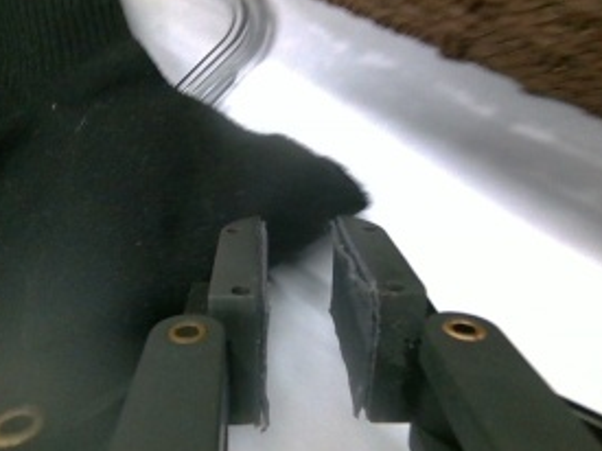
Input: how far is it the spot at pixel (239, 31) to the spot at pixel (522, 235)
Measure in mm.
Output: 121 millimeters
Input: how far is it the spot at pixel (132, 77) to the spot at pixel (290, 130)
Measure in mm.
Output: 64 millimeters
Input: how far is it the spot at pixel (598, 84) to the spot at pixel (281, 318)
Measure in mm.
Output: 101 millimeters
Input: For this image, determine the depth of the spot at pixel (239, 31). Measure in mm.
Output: 178 millimeters
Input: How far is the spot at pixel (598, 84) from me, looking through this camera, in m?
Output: 0.127 meters
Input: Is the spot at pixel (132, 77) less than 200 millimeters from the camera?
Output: Yes
